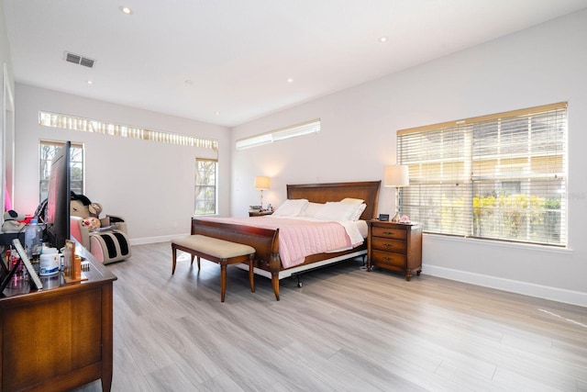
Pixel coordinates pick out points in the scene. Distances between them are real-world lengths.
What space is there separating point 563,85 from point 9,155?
6713mm

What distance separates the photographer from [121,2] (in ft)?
8.50

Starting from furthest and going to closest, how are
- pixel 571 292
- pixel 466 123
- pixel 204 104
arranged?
pixel 204 104 → pixel 466 123 → pixel 571 292

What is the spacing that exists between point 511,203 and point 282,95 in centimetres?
388

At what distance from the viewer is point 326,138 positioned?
201 inches

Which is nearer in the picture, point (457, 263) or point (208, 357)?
point (208, 357)

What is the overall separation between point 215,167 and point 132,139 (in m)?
2.05

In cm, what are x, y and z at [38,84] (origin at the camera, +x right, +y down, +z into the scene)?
(-434, -189, 464)

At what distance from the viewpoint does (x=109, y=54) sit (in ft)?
11.7

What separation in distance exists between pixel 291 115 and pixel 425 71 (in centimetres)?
275

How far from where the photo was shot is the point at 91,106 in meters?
5.27

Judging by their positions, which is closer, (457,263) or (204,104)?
(457,263)

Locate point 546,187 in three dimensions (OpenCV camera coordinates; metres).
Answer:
(2.76, -0.09, 2.98)

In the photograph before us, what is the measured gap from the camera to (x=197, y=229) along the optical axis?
4223mm

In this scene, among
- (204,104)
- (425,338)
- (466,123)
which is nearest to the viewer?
(425,338)

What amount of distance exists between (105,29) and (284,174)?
12.3 ft

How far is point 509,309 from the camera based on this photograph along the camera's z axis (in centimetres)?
263

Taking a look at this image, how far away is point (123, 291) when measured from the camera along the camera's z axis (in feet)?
10.0

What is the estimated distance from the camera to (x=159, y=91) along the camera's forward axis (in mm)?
4852

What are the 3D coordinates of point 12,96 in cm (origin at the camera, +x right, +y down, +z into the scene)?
(-395, -139, 384)

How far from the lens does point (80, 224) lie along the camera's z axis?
161 inches

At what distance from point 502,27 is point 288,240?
3331 millimetres
